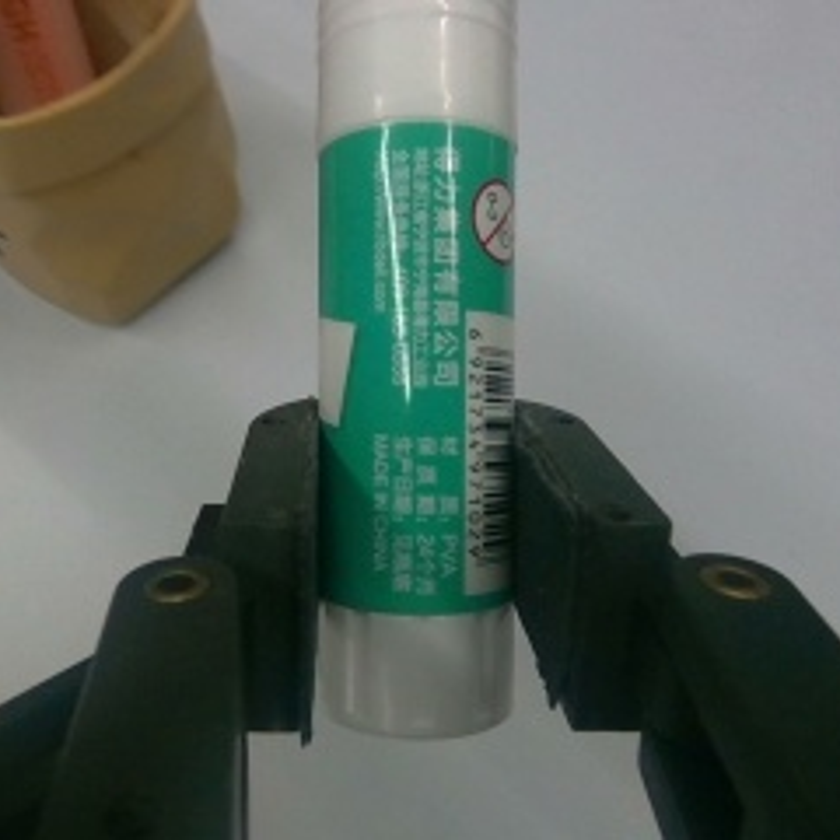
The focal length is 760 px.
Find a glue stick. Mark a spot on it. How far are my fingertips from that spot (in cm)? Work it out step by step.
Where the fingertips would meet: at (405, 463), depth ≈ 11.2 cm
Glue stick: at (414, 138), depth ≈ 7.6 cm
Ahead = object depth - fingertip depth = 7.6 - 11.2 = -3.6 cm
Right of the fingertips ≈ -0.2 cm
Down from the fingertips ≈ -3.5 cm
Total distance = sqrt(ahead^2 + right^2 + down^2) = sqrt((-3.6)^2 + (-0.2)^2 + (-3.5)^2) = 5.0 cm
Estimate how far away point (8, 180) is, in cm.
14.8
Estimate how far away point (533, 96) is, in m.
0.23
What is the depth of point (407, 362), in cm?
7.7
